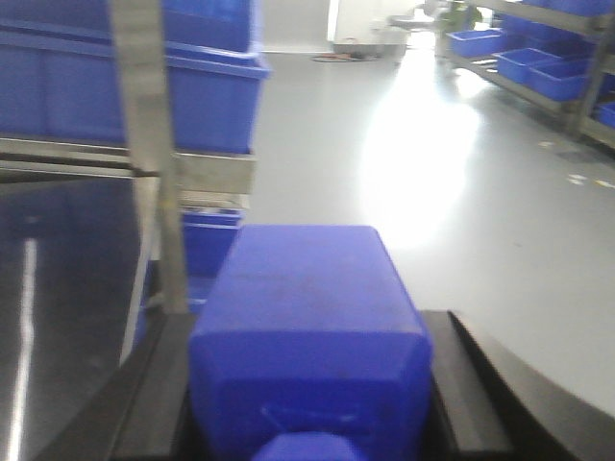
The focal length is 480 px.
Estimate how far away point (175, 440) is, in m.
0.074
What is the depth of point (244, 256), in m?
0.112
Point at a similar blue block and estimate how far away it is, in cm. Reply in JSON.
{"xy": [307, 299], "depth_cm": 9.2}
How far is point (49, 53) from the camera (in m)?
0.669
